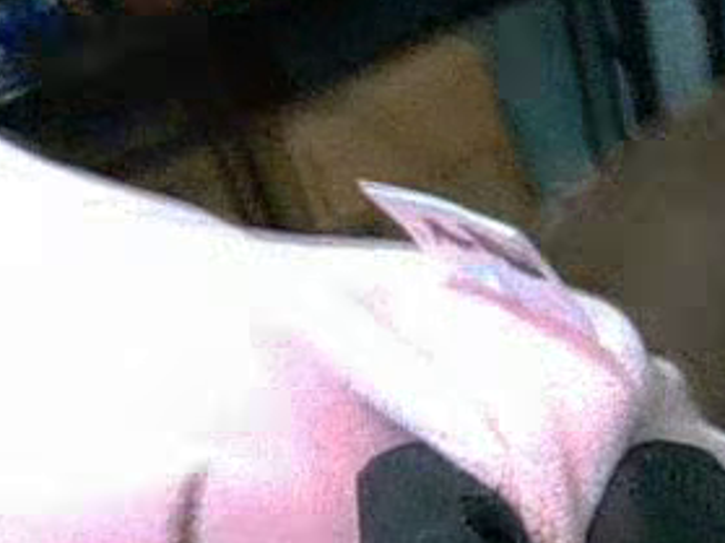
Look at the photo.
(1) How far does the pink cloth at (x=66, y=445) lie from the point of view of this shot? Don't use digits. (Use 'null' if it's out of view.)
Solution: One hundred twenty-five millimetres.
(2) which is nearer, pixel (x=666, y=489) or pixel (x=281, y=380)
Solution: Pixel (x=666, y=489).
